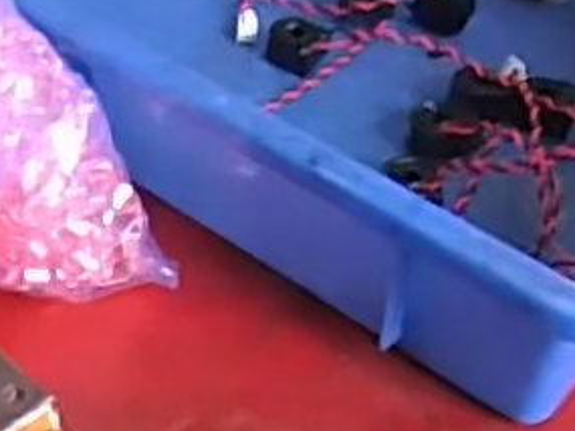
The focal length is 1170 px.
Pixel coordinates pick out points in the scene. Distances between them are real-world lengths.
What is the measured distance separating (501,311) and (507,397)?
46mm

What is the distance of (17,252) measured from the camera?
1.290 feet

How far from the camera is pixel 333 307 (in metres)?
0.416

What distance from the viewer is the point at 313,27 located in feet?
1.711

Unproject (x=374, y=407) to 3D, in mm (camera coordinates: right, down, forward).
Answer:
(28, 64, 396)

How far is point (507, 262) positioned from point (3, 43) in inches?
6.88

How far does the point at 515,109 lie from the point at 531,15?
12.2 centimetres

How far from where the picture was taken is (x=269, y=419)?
38.8cm

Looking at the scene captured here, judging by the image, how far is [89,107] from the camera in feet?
1.292

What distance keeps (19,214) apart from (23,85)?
0.043m

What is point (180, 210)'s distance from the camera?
0.441 m

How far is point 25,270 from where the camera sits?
403 millimetres

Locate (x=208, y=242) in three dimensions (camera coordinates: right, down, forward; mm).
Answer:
(-30, 10, 439)

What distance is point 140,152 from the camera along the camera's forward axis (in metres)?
0.442

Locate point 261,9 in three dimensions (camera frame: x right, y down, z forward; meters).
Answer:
(-0.012, -0.095, 0.540)

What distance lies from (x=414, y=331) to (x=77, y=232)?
119 mm

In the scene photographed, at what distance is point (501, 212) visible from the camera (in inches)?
18.15

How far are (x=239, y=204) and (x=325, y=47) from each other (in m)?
0.128
